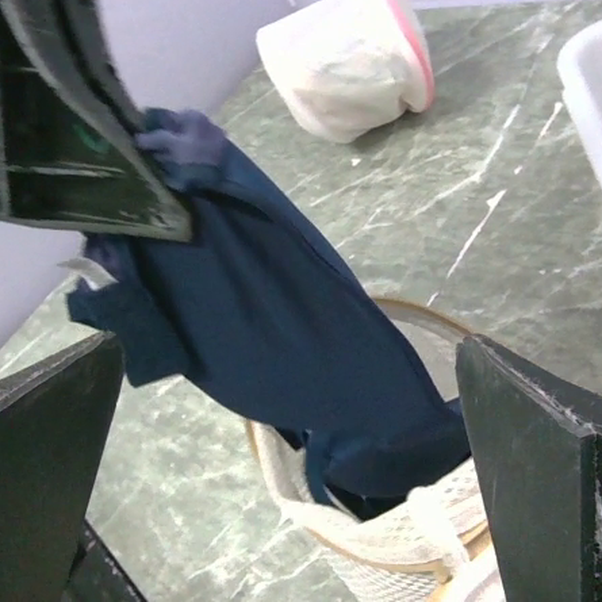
Operator: Not the length, the width: how wide is the bag seen at <341, 50>? (in inches)
Robot: 5.8
Operator: Estimate the camera's range to the blue fabric seen at <238, 310>. (in inches)
Robot: 9.7
